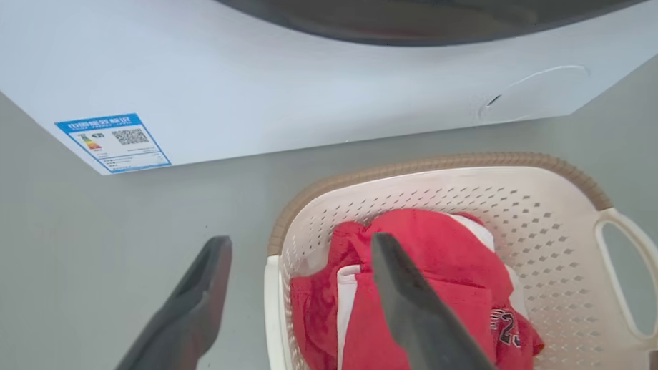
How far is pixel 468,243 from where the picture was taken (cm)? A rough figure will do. 35
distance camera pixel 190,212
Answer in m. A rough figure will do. 0.40
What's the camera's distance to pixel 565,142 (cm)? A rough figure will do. 49
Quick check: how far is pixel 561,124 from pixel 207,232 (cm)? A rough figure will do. 49
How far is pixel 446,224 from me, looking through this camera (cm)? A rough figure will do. 36
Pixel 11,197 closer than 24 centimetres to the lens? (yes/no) no
